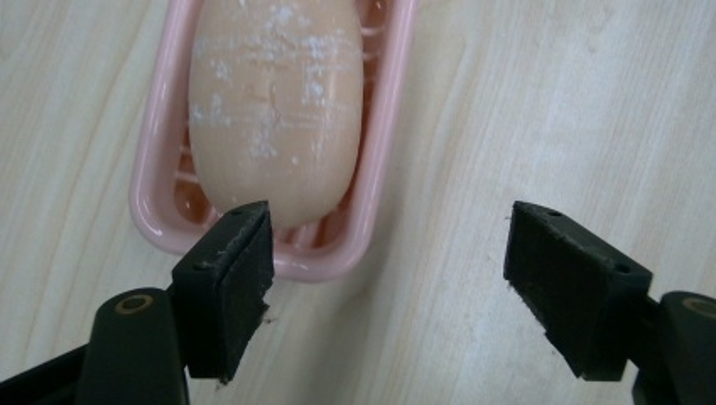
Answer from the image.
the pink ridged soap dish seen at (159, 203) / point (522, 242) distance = 118 mm
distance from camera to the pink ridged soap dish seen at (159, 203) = 129 mm
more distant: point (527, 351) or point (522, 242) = point (527, 351)
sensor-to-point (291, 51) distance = 112 mm
